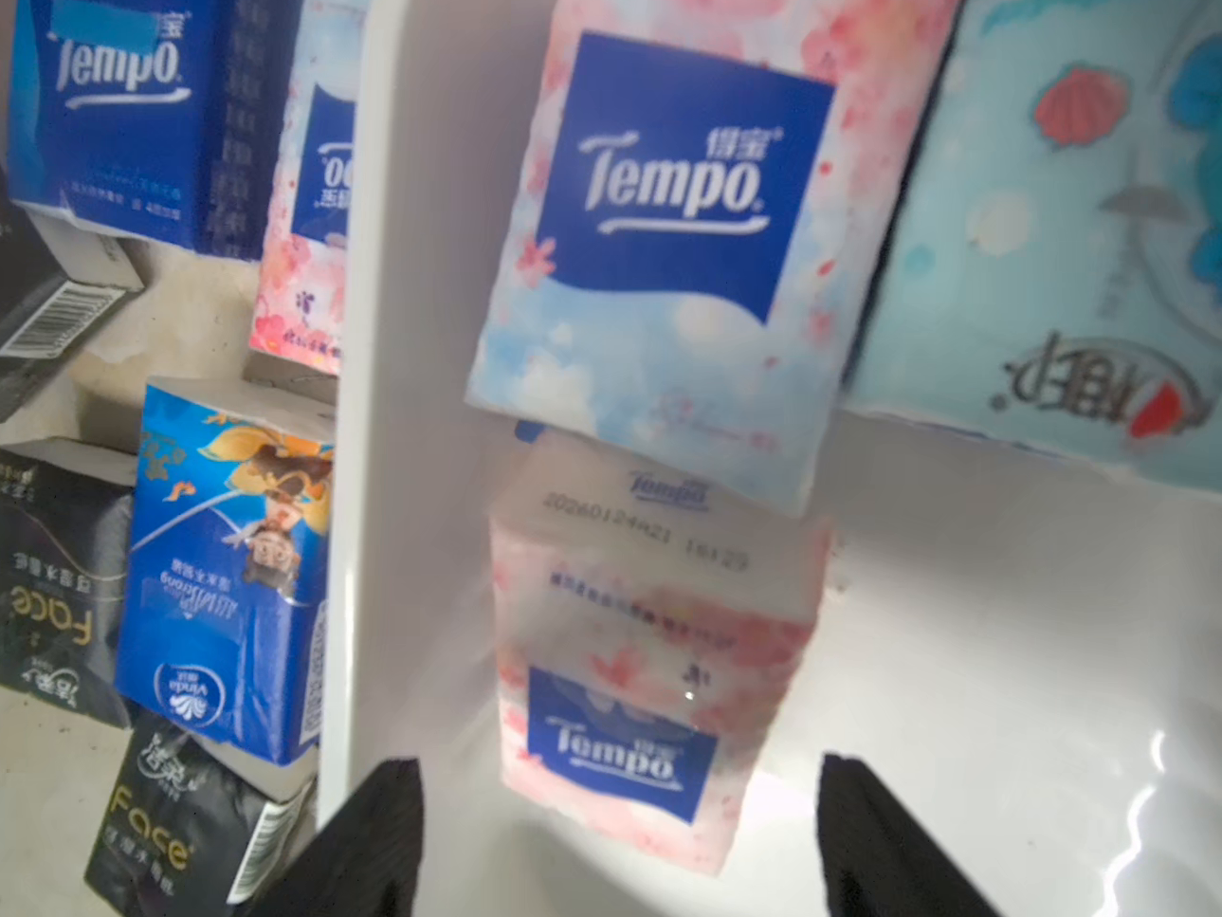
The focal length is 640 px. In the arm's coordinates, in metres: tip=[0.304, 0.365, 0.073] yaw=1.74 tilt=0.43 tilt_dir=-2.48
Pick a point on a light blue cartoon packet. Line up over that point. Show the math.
Light blue cartoon packet: at (1178, 203)
Where the gripper would land: (647, 641)
Offset right in the picture: about 0.066 m
Offset up in the picture: about 0.077 m
Picture right, in the arm's axes = (cos(yaw), sin(yaw)) = (cos(1.74), sin(1.74)) = (-0.168, 0.986)
Picture up, in the arm's axes = (-sin(yaw), cos(yaw)) = (-0.986, -0.168)
Move = offset right * picture right + offset up * picture up = 0.066 * (-0.168, 0.986) + 0.077 * (-0.986, -0.168) = (-0.087, 0.052) m
Target = tip + move = (0.304, 0.365) + (-0.087, 0.052) = (0.217, 0.417) m
Length of the move = sqrt((-0.087)^2 + 0.052^2) = 0.101 m
Lined up before moving (within 0.02 m)? 0.101 >= 0.02, so no
